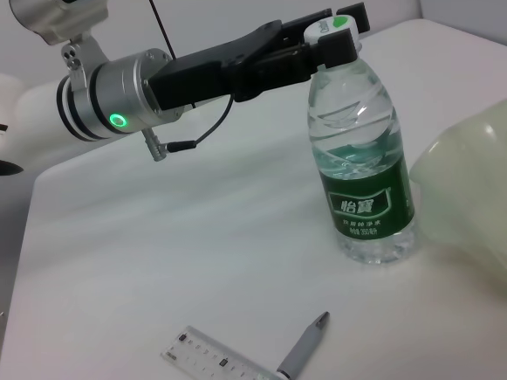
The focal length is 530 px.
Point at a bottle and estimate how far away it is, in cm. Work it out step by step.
Position in the image: (354, 127)
Edges: (319, 170), (403, 154)
Size in the image = √((403 - 319)² + (170 - 154)²) = 86 px
Physical size ≈ 5.6 cm
Depth = focal length · physical size / size in the image = 530 · 5.6 / 86 = 34.5 cm
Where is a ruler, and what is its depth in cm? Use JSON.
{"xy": [199, 355], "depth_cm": 37.3}
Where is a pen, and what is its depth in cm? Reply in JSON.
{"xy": [294, 362], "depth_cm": 33.4}
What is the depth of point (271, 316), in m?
0.382
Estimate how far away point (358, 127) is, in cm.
33.5
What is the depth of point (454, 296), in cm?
34.7
